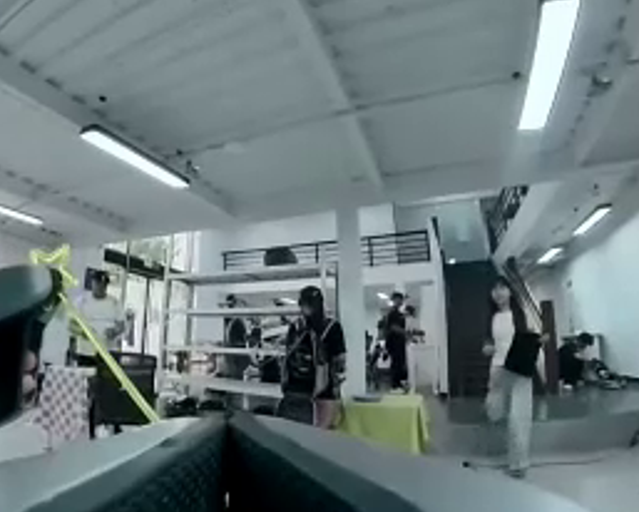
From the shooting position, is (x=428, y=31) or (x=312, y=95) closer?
(x=428, y=31)

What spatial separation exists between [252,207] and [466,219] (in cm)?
432.5

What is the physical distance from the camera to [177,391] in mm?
4596

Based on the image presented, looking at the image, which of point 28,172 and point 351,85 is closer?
point 351,85

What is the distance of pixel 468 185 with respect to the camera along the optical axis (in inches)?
159.16

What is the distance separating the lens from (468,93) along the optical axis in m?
2.844

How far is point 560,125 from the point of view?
10.737 feet

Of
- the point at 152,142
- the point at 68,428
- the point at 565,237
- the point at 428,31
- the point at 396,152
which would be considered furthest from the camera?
the point at 565,237

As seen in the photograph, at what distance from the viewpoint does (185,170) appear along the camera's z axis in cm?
378.9

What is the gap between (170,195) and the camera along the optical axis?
14.269 ft

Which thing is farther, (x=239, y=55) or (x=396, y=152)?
(x=396, y=152)

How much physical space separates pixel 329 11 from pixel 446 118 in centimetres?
157.4

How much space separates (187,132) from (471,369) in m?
5.502

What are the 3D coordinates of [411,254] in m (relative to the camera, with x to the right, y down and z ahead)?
(1.673, -0.016, 6.959)

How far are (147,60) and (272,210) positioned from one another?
2.641 meters

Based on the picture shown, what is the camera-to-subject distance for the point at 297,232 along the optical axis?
5.755m

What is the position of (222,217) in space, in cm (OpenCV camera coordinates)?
(-126.9, -50.8, 482.7)

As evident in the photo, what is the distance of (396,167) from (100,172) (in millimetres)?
3287

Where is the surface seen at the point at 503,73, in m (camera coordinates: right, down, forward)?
(1.414, -1.310, 2.593)

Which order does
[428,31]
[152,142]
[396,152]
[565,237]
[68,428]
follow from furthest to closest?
[565,237] → [396,152] → [152,142] → [68,428] → [428,31]

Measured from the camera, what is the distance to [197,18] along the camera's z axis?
1930mm

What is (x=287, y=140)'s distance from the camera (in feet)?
11.351

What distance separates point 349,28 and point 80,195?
392.1cm
